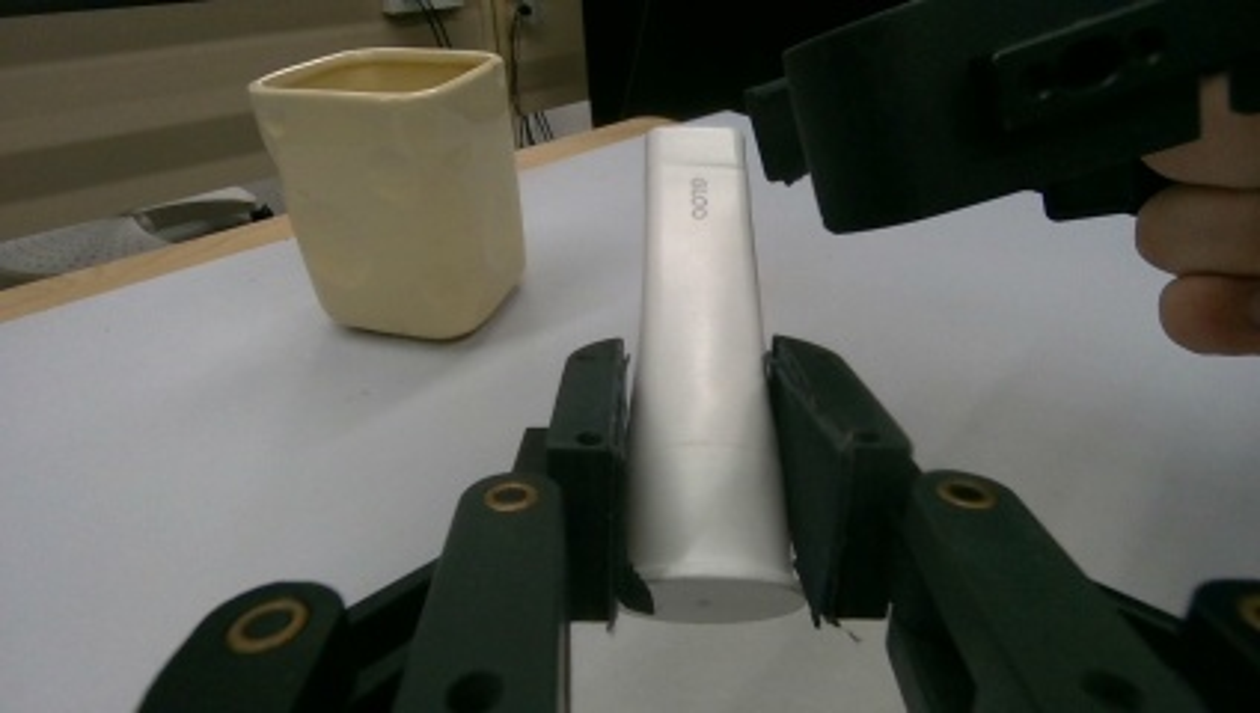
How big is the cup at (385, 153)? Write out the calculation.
True span ≈ 13.3 cm
Edges: (373, 48), (407, 334)
Span in pixels = √((407 - 373)² + (334 - 48)²) = 288 px
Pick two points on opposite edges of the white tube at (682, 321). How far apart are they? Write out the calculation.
True span ≈ 7.8 cm
Edges: (658, 129), (721, 618)
Span in pixels = √((721 - 658)² + (618 - 129)²) = 493 px
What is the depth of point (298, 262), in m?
0.361
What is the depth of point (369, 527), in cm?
21.0
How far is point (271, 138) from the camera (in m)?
0.246
